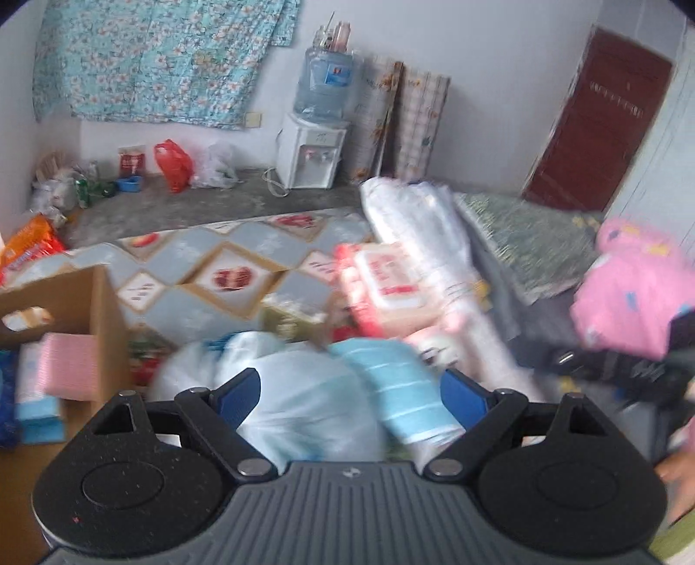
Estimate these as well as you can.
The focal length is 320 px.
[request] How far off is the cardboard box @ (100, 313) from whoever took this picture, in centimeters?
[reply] 23.5 centimeters
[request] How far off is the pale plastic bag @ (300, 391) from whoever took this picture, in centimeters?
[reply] 24.9 centimeters
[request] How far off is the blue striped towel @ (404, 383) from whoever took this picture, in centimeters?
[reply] 30.3 centimeters
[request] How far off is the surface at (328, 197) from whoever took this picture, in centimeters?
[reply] 171.1 centimeters
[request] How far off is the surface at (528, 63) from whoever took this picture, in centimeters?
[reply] 167.6 centimeters
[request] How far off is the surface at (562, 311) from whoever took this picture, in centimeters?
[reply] 58.5 centimeters
